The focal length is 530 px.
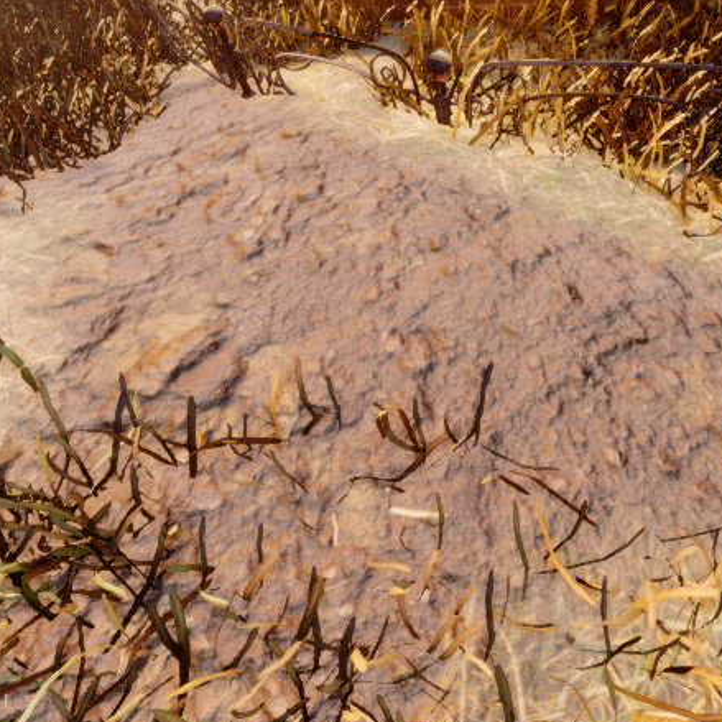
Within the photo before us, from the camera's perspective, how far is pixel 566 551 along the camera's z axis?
1681 mm

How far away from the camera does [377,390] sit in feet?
6.91

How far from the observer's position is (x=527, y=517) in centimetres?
175

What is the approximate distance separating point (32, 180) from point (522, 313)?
3.39m

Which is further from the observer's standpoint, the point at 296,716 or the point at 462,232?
the point at 462,232

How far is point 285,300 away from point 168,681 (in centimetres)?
147

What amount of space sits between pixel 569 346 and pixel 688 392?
0.45m

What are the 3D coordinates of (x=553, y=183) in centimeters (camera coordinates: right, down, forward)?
(113, -104, 291)

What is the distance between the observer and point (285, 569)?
179 cm

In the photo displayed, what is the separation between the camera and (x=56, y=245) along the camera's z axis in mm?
3071

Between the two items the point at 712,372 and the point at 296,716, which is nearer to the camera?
the point at 296,716

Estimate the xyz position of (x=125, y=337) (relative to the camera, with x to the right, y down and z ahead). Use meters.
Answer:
(-1.07, -0.12, 2.52)

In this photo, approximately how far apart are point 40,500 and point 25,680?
64cm

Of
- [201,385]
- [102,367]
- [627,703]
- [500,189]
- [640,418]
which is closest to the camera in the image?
[627,703]

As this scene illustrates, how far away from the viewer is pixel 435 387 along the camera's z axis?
2.07 meters

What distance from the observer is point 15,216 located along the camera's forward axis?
3316 millimetres

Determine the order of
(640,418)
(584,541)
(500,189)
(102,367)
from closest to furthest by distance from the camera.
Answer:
1. (584,541)
2. (640,418)
3. (102,367)
4. (500,189)

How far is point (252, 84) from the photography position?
4827 mm

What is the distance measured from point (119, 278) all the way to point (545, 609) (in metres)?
2.46

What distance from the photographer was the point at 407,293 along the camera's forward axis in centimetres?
234

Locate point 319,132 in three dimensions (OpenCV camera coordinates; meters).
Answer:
(-0.27, -1.56, 3.48)

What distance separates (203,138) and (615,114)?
9.43ft
